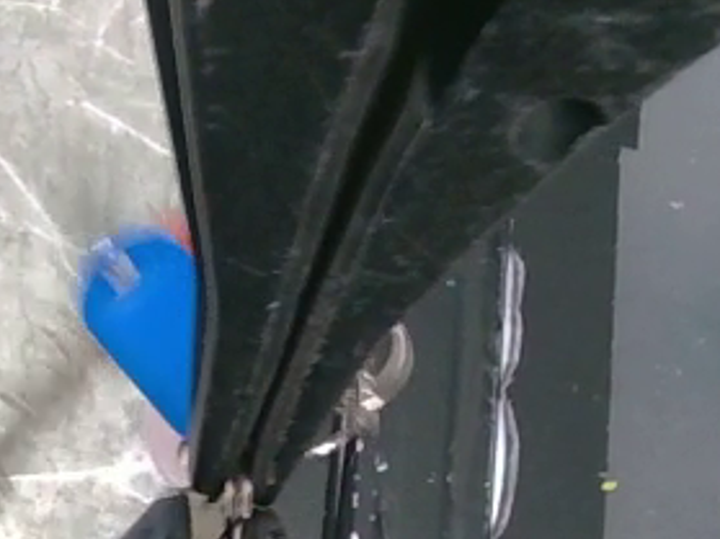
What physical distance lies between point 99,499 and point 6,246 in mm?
104

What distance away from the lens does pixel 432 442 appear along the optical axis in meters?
0.425

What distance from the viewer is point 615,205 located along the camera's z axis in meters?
0.472

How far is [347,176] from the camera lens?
0.102 meters

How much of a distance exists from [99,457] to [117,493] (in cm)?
1.6

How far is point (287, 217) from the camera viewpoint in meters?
0.102

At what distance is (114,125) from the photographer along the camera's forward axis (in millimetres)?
403

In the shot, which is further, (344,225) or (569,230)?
(569,230)

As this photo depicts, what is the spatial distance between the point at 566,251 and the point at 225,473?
0.341 m

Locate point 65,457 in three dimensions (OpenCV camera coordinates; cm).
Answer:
(-11.3, 7.2, 37.5)

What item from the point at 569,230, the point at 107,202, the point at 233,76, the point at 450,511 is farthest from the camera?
the point at 569,230

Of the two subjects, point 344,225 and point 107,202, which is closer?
point 344,225

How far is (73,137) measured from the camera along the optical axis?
0.396 meters

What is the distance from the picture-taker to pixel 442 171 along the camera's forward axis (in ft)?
0.319

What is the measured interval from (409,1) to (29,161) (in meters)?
0.328

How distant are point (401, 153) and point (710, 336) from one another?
416 millimetres

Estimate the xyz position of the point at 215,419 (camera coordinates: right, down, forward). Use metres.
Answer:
(-0.019, 0.019, 0.128)

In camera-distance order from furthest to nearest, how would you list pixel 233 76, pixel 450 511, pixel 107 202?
pixel 450 511, pixel 107 202, pixel 233 76

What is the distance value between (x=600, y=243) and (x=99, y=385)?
9.01 inches

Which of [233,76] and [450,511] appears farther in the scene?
[450,511]

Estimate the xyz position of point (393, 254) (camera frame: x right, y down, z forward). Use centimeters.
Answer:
(0.3, -0.1, 10.7)

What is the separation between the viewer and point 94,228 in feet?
1.290

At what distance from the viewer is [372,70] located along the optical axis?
0.090 metres
